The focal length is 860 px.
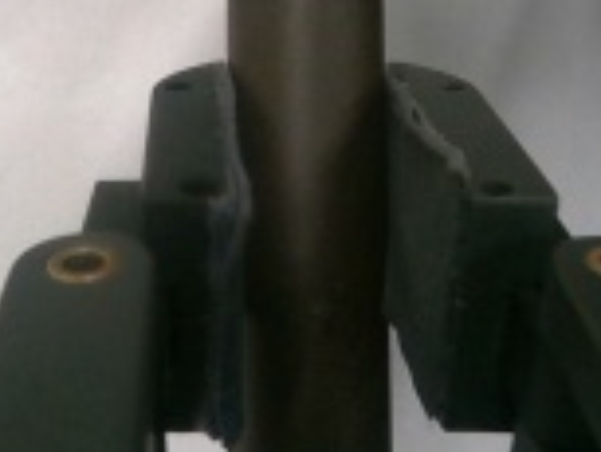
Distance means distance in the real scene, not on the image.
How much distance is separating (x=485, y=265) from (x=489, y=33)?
7.00 inches

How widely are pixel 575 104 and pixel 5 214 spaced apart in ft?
0.51

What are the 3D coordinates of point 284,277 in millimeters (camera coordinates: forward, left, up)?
(99, 2, -6)

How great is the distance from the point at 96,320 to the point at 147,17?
17.6 cm

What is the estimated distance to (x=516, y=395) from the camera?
89 millimetres

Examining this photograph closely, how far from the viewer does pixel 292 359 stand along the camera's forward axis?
0.10 metres

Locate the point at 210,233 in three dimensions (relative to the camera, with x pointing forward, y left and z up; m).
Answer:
(0.082, 0.009, -0.001)

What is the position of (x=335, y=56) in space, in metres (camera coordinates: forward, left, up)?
(0.100, -0.004, 0.020)

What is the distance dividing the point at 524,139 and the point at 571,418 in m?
0.16

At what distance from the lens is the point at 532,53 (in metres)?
0.25

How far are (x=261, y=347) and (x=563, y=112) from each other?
6.54 inches

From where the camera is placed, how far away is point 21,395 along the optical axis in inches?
2.44

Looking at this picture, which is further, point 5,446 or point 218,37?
point 218,37

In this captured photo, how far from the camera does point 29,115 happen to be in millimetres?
212

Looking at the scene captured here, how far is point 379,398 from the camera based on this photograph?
0.10 metres

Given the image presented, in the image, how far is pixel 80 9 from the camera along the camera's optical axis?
0.23 metres

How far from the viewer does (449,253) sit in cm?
8.6

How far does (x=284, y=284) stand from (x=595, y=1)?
0.20m

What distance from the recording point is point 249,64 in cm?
10.2
